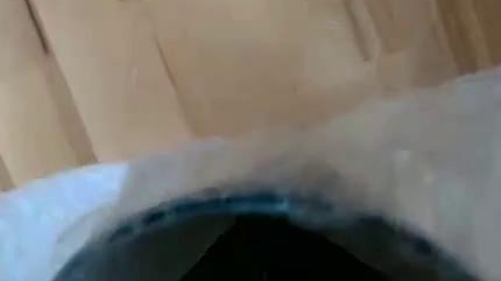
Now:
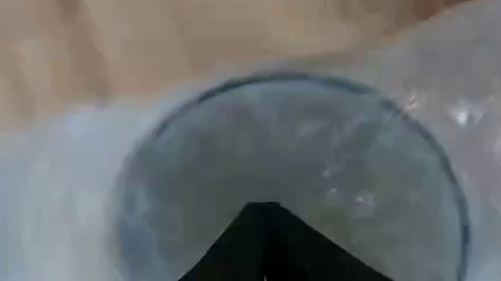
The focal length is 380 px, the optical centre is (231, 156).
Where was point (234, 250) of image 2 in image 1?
on the gripper
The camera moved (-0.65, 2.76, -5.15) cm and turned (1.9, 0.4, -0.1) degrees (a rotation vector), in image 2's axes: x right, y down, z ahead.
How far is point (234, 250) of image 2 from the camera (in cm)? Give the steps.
In image 1: it moves with the camera, so can't triangulate
Estimated depth ≈ 7.4 cm
